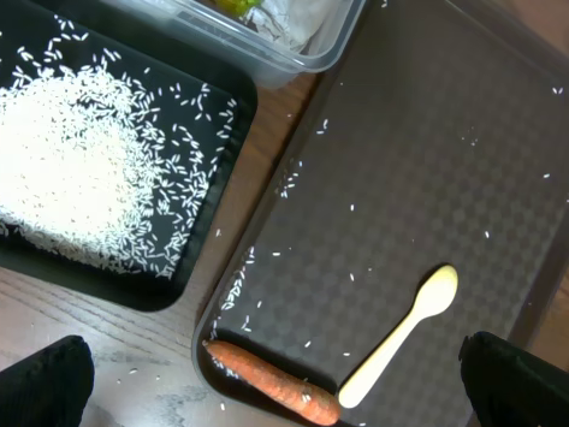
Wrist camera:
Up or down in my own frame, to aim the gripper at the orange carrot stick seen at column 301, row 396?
Down.
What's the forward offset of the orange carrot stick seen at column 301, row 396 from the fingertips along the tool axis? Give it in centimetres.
15.5 cm.
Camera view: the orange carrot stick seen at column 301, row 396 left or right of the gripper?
Right.
